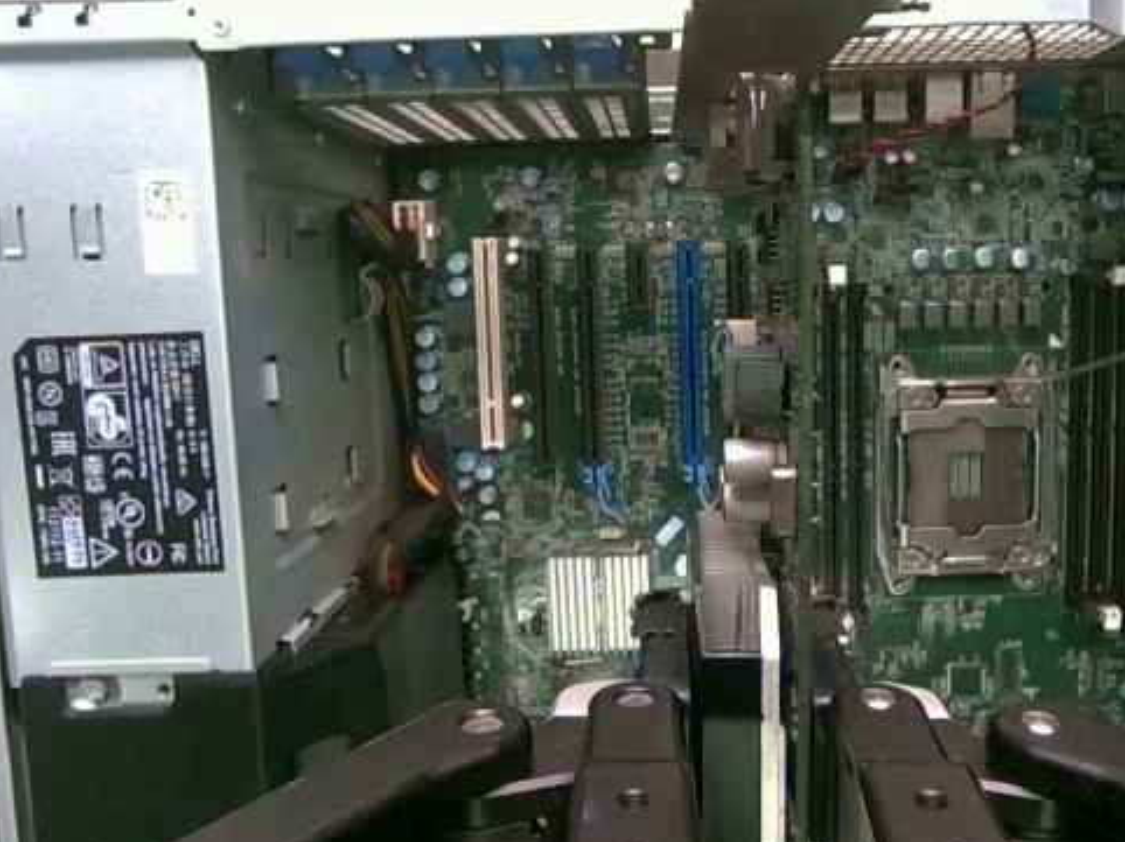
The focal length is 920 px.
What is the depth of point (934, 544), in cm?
38.9
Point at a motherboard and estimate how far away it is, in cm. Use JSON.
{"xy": [617, 330], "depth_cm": 38.2}
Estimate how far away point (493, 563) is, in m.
0.389
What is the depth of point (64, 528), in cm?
24.0
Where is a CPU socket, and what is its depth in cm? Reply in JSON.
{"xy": [958, 469], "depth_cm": 38.7}
